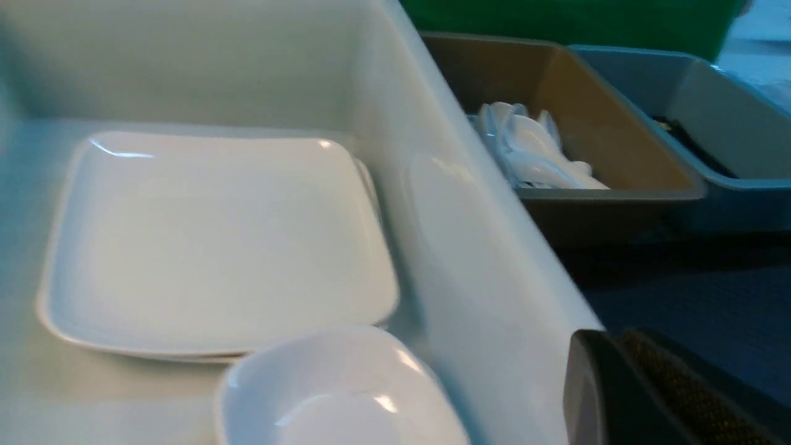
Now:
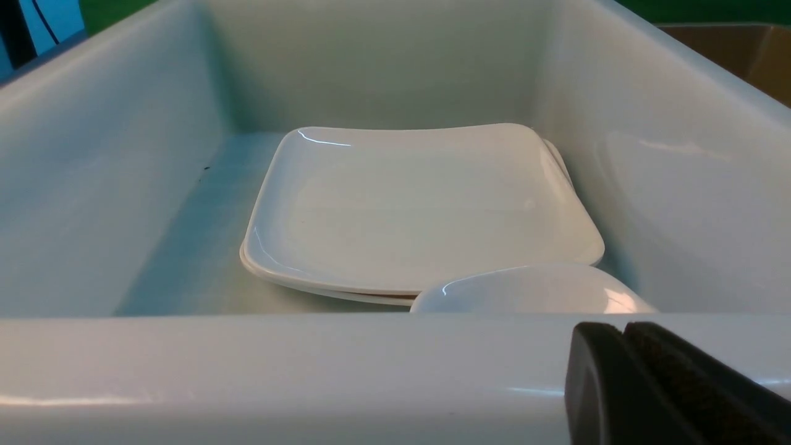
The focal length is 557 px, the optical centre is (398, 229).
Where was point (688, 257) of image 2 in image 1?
[458, 315]
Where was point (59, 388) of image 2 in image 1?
out of view
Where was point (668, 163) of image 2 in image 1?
[450, 230]
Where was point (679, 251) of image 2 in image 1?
[452, 308]
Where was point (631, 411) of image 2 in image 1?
on the gripper
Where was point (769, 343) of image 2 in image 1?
out of view
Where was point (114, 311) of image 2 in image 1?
out of view
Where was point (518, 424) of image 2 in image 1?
out of view
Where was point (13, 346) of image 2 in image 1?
out of view
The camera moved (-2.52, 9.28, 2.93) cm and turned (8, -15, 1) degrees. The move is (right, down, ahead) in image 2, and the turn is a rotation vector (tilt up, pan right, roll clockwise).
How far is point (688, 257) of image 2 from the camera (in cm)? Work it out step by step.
In image 1: (458, 315)
Lens distortion: small
Without the rotation = (458, 315) rotated by (-8, 15, -1) degrees = (621, 404)
Shift in y = 404 - 257 = 147 px
Pixels from centre = 404 - 229 = 175 px
Depth = (focal length × move down - pixels from centre × move ahead) / shift = (557 × 9.28 - 175 × 2.93) / 147 = (5168.96 - 512.75) / 147 = 4656.21 / 147 = 31.7 cm
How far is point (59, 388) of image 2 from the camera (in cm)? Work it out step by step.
In image 1: out of view, so can't triangulate
Depth by eye ≈ 12.9 cm
